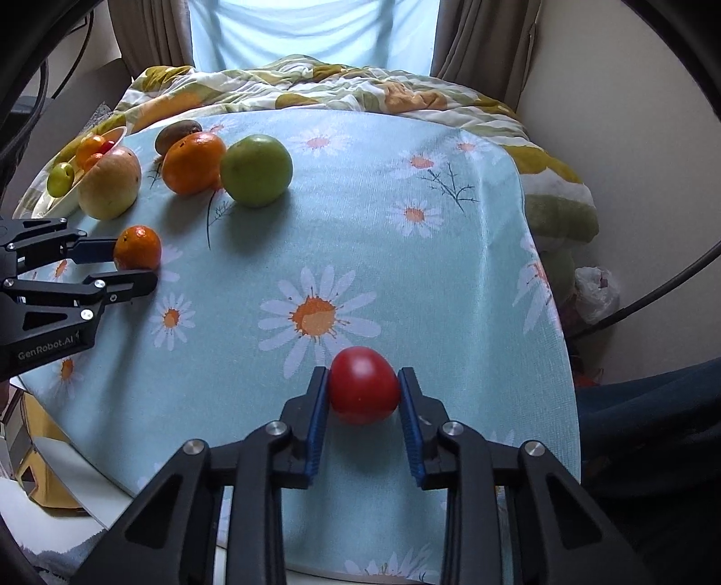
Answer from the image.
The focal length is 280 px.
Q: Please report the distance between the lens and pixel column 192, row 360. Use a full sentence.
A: Judging by eye, pixel column 192, row 360 is 0.129 m from the camera.
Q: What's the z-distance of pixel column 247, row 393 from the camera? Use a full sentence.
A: The z-distance from the camera to pixel column 247, row 393 is 0.124 m.
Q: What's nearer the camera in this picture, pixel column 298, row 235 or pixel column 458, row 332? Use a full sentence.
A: Checking pixel column 298, row 235 against pixel column 458, row 332, the one with less depth is pixel column 458, row 332.
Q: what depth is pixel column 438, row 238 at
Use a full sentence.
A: Measured from the camera, pixel column 438, row 238 is 0.177 m away.
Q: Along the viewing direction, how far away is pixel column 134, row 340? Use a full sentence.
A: Judging by eye, pixel column 134, row 340 is 0.130 m from the camera.
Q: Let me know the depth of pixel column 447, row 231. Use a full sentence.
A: Pixel column 447, row 231 lies at roughly 0.181 m from the camera.
